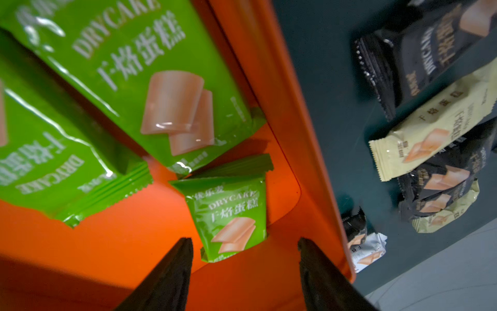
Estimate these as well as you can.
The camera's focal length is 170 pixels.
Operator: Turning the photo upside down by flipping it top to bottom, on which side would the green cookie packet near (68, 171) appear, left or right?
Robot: left
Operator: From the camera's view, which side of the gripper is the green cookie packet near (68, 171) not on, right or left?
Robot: right
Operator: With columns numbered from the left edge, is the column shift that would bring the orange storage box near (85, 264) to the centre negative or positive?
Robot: positive
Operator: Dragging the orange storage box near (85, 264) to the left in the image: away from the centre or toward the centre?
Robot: away from the centre
